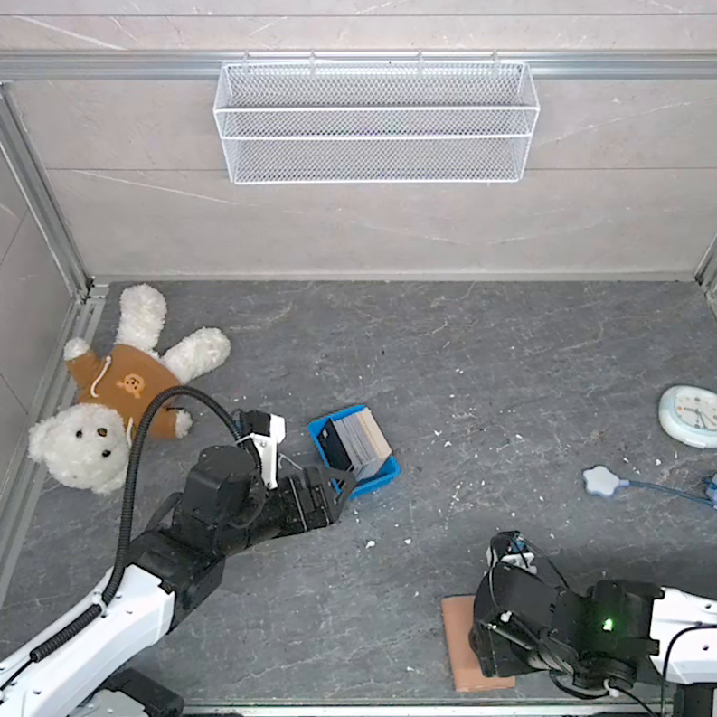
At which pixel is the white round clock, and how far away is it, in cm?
(701, 419), 100.5 cm
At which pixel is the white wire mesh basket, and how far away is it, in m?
(342, 129), 1.025 m
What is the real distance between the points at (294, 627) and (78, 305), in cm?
75.9
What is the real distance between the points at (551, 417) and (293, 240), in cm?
54.5
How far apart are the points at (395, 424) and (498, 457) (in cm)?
16.5
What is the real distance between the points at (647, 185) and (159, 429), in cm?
88.4
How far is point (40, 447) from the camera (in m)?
0.926
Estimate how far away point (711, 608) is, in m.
0.539
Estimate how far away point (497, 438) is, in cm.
102.2
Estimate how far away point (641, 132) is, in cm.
104.2
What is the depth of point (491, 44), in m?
0.932
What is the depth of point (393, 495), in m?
0.960
